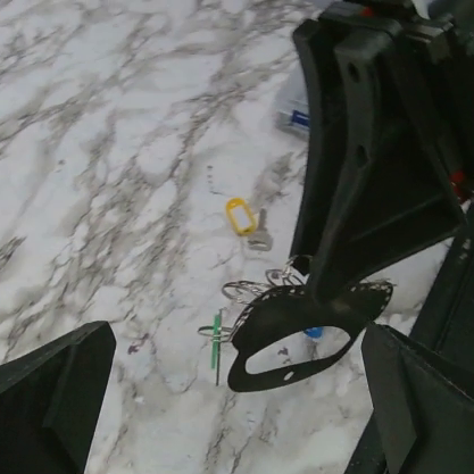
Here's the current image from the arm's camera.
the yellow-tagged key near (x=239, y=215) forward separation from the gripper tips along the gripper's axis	27 cm
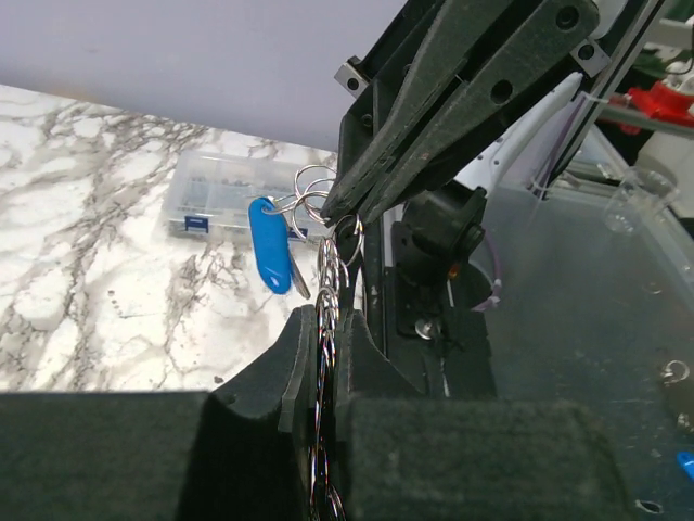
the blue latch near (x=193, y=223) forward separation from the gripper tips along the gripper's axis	28 cm
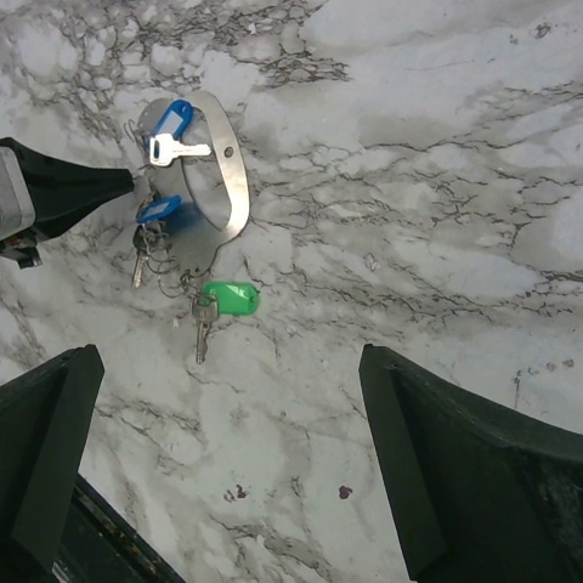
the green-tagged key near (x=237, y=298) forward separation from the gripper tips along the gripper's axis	13 cm
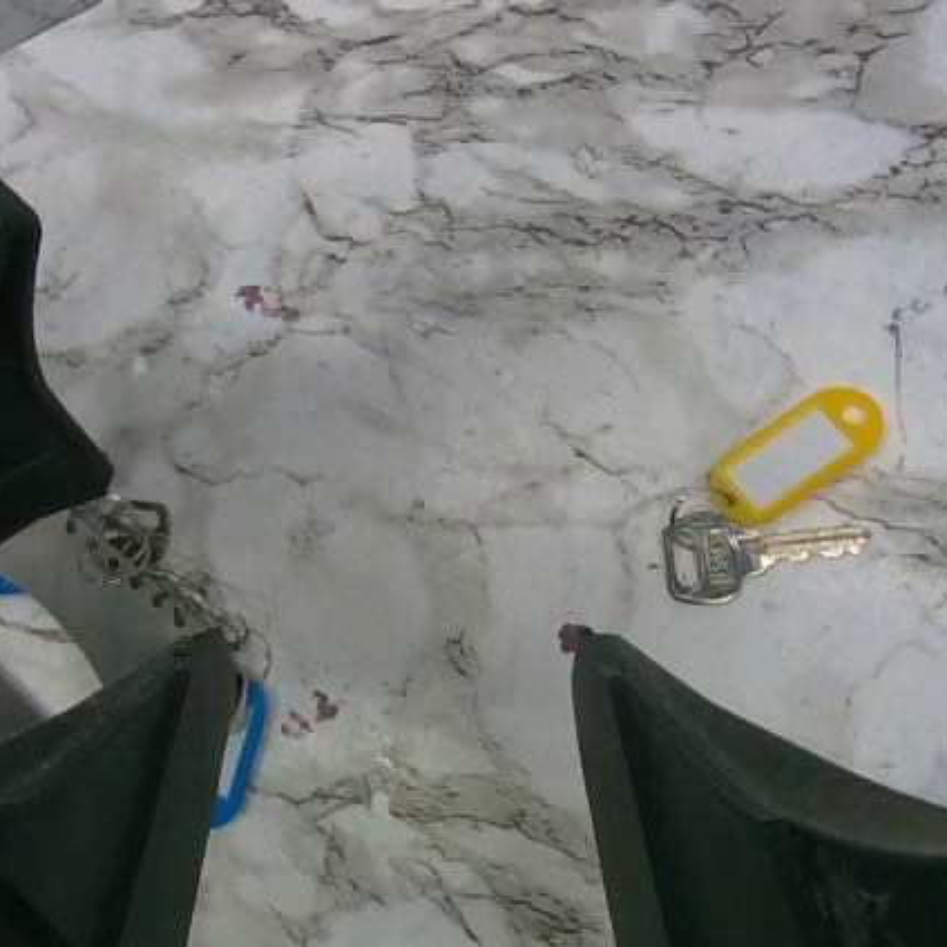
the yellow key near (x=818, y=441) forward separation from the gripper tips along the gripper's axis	9 cm
